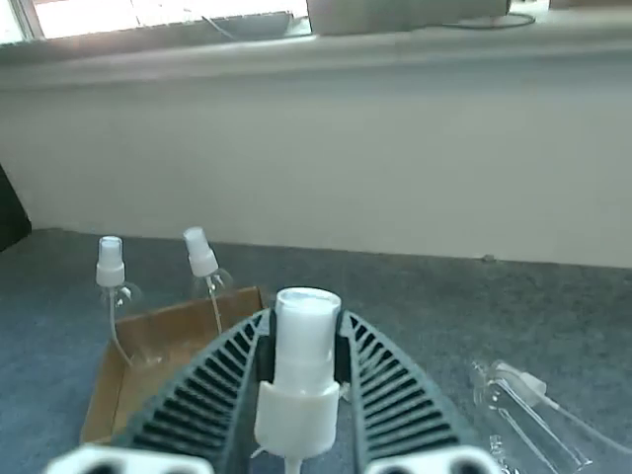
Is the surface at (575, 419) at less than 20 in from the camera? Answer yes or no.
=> Yes
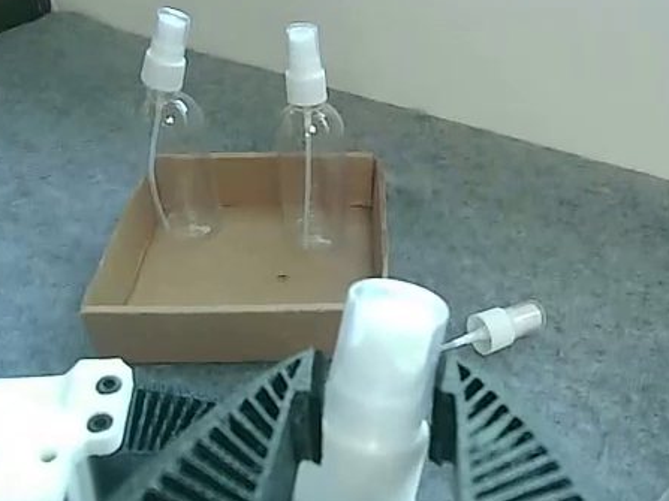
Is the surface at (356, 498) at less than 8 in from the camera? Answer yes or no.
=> Yes
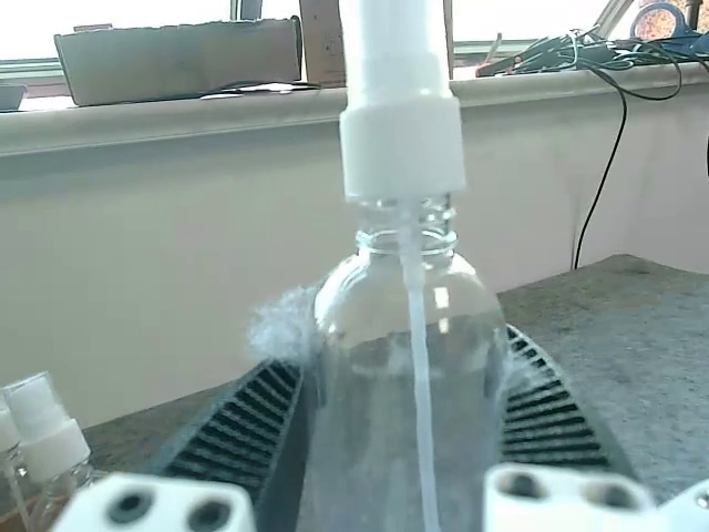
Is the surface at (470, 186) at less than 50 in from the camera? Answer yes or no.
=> Yes
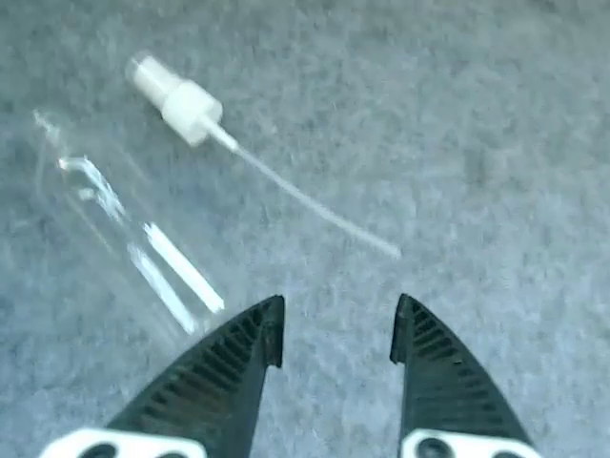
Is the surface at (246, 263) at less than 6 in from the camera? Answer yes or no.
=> No
